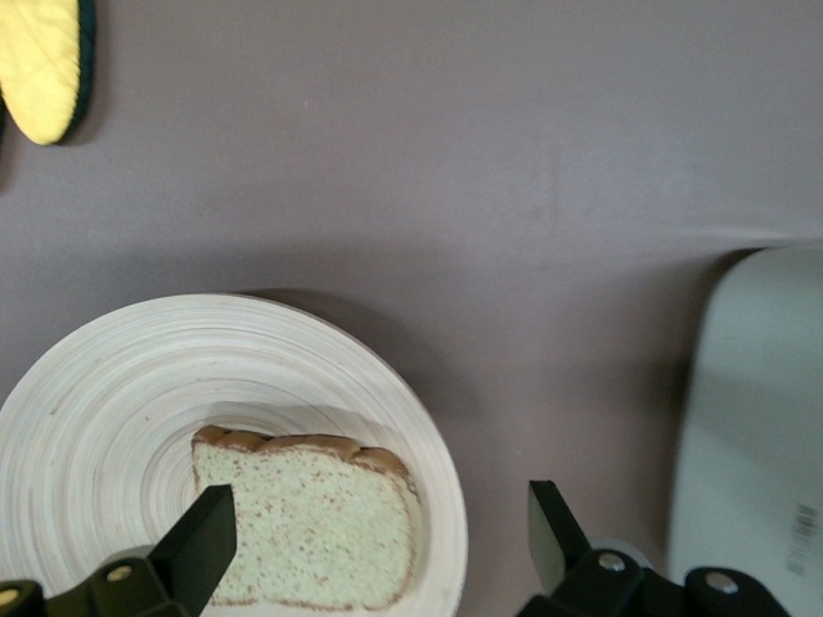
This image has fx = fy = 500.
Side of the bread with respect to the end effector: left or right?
I'd say left.
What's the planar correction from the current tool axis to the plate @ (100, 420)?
It's 175 millimetres left and 21 millimetres down.
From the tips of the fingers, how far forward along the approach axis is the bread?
117 millimetres ahead.
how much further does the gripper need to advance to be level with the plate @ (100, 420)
130 millimetres from the fingertips.
